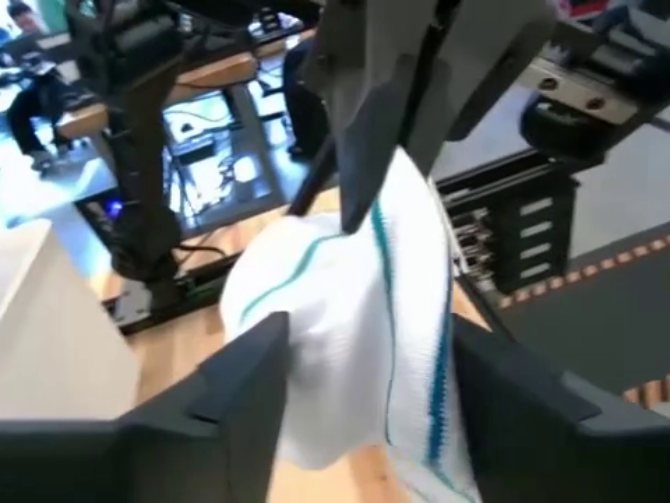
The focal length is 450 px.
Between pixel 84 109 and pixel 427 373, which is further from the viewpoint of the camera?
pixel 84 109

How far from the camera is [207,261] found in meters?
0.668

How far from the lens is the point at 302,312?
0.108 meters

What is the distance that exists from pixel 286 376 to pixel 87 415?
0.410 m

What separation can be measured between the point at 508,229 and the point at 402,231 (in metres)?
0.589

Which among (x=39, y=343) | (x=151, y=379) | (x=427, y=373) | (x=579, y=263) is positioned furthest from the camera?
(x=579, y=263)

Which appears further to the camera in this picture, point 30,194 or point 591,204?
point 30,194

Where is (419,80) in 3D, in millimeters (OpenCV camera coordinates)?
(24, -50, 132)

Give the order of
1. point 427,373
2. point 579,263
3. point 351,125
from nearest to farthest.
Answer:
point 427,373, point 351,125, point 579,263

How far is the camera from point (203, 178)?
8.137ft

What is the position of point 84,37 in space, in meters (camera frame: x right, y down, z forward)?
(-0.192, -0.164, 0.341)

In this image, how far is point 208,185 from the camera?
95.54 inches

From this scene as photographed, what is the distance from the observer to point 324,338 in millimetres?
104

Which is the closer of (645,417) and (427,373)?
(645,417)

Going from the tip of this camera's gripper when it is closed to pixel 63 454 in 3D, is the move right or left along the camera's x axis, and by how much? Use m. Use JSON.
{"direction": "left", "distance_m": 0.028}

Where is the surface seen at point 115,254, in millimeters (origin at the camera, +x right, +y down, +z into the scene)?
(-275, 4, 557)

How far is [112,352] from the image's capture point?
1.664 feet

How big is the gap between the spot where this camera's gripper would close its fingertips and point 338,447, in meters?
0.032

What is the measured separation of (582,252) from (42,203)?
3305 mm

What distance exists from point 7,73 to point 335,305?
4.155 metres

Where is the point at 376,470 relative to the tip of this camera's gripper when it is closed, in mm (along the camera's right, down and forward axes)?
(29, 171, 285)

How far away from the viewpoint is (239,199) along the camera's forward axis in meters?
2.234

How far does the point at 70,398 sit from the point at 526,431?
43.8 centimetres

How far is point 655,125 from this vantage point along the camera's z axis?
1991mm

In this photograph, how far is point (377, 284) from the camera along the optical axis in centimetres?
10.6

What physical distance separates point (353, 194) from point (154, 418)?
79mm

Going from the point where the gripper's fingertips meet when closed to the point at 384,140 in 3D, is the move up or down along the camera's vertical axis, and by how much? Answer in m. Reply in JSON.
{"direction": "up", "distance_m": 0.051}
